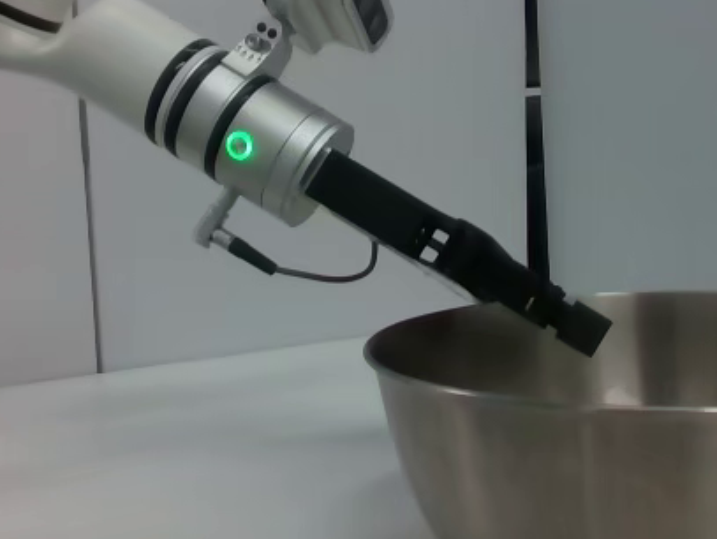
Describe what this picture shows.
A white and silver robot arm with a black tool and a glowing green ring light reaches over a large metal bowl on a white surface.
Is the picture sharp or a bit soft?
A bit soft
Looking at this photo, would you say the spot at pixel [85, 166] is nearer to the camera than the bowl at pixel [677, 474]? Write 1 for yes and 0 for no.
0
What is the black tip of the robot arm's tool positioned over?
A metal bowl
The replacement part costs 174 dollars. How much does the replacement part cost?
The replacement part costs 174 dollars.
